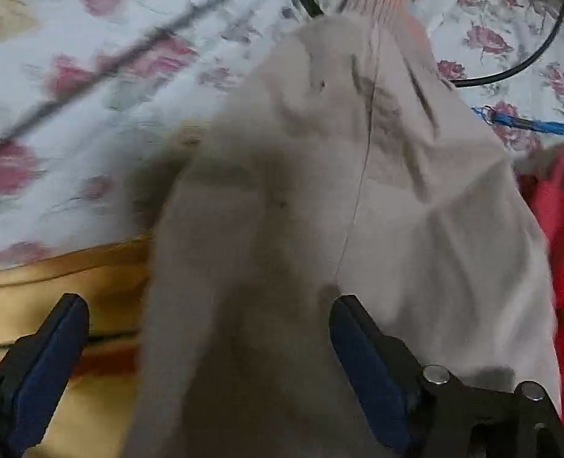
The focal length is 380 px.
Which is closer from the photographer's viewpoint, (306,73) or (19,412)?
(19,412)

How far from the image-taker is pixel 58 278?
0.146m

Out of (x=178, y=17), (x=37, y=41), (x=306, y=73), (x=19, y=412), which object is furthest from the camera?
(x=306, y=73)

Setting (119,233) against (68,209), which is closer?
(68,209)

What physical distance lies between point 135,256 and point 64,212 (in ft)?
0.127

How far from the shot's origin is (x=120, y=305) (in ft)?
0.487

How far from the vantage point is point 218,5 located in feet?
0.415

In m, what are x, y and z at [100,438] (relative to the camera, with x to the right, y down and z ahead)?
(-0.067, 0.086, 0.120)

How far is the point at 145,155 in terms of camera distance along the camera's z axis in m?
0.144

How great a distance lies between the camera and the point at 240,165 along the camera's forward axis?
0.136m

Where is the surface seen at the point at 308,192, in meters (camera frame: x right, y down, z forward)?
(0.009, -0.012, 0.128)

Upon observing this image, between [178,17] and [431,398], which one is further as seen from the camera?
[178,17]

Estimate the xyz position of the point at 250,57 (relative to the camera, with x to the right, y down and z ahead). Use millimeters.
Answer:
(-11, -71, 143)

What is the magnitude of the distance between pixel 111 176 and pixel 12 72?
0.059 metres

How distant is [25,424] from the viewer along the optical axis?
0.061 m

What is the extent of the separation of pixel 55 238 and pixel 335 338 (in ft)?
0.402

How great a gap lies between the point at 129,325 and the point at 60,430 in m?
0.057

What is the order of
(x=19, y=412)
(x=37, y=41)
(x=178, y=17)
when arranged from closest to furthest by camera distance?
1. (x=19, y=412)
2. (x=37, y=41)
3. (x=178, y=17)

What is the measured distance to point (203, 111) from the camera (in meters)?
0.146

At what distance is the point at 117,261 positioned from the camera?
0.157 meters

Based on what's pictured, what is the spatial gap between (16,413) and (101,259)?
10.5cm

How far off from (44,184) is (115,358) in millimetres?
78

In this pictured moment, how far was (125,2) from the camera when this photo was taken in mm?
110
